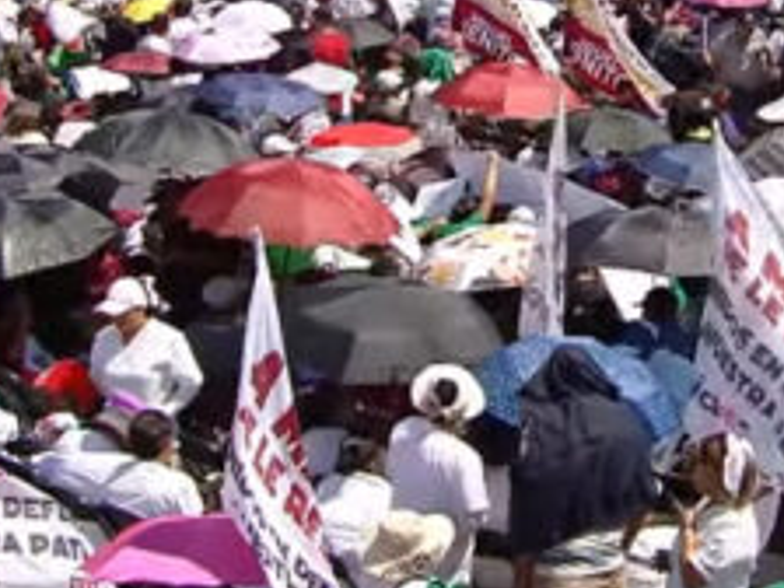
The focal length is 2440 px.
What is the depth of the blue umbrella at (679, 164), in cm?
994.5
